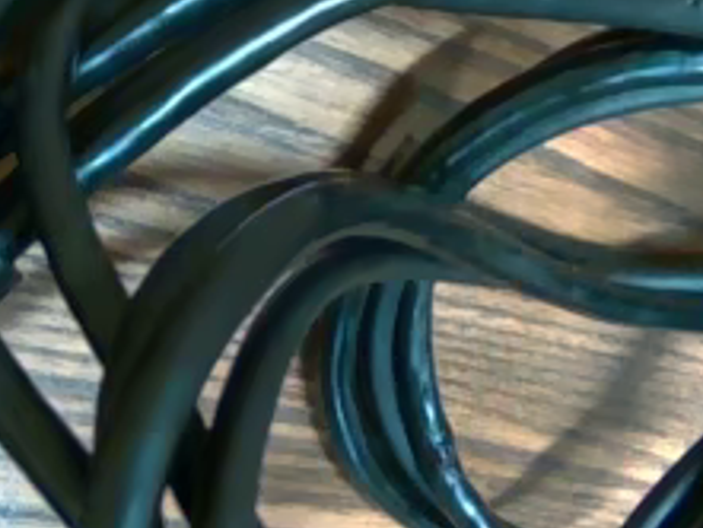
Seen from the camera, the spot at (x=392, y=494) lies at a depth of 12.7 centimeters.
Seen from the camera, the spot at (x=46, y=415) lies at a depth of 8.3 centimeters.
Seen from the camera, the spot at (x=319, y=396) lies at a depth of 12.4 centimeters.
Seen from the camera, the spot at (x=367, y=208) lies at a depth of 9.1 centimeters.
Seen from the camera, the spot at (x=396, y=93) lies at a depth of 12.1 centimeters.
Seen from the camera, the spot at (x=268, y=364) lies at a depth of 8.0 centimeters.
